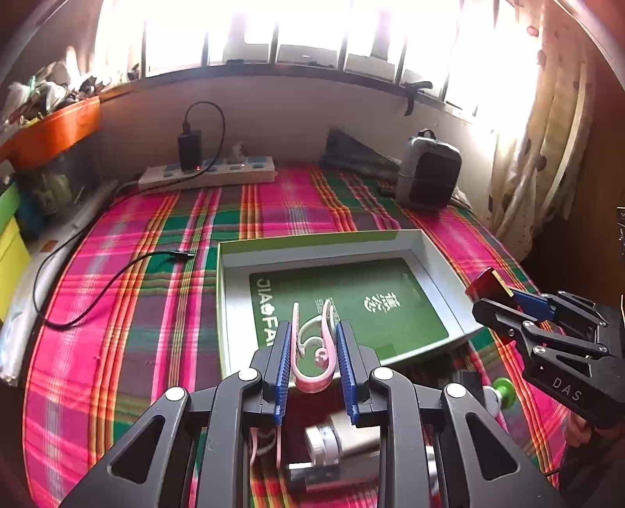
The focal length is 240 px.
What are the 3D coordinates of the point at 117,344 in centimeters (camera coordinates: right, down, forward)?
(-18.2, 7.3, 16.3)

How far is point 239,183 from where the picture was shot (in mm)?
394

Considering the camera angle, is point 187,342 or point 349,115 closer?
point 187,342

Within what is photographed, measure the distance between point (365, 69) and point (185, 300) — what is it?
0.551 metres

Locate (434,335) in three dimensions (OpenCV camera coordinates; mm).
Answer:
(126, 71, 218)

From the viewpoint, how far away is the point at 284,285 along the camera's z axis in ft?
0.793

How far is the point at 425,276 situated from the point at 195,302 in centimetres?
26.3

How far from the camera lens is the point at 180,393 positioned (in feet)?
0.204

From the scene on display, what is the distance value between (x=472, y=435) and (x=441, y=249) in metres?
0.328

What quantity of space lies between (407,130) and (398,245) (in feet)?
1.229

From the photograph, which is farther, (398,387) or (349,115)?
(349,115)

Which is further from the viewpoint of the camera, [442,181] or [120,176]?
[120,176]

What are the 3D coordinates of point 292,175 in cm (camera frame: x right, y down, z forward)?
(-3.7, -17.6, 44.5)

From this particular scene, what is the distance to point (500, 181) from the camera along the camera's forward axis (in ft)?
1.500

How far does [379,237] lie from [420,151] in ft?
0.636

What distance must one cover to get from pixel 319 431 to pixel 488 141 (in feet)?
2.714

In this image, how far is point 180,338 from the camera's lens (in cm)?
18.4

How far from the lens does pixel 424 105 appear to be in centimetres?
44.3

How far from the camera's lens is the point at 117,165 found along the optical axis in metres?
0.382

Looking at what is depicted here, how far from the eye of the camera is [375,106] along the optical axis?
1.432ft

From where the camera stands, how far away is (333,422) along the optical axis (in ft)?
0.448

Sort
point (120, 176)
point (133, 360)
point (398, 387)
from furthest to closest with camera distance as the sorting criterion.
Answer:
point (120, 176) > point (133, 360) > point (398, 387)

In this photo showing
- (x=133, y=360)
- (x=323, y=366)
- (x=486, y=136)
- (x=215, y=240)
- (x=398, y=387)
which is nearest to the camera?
(x=398, y=387)
